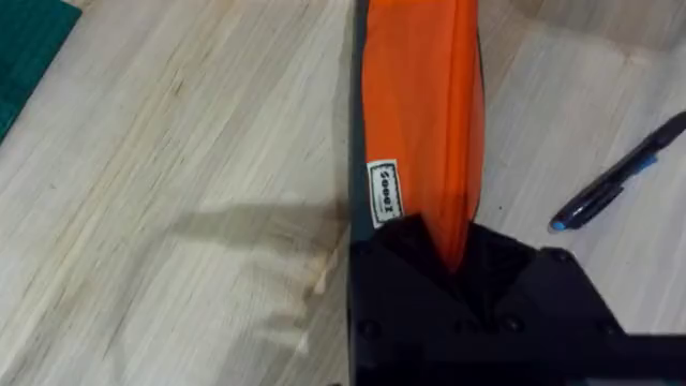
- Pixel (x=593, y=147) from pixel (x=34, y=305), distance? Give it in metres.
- 0.386 m or so.
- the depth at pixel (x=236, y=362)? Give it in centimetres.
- It's roughly 24.5 cm from the lens.
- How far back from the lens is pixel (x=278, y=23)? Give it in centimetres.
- Close to 27.6 cm.
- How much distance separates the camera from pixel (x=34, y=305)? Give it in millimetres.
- About 241 mm from the camera.
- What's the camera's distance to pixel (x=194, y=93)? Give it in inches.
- Looks like 10.4 in.
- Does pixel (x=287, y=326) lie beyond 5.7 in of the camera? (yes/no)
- yes
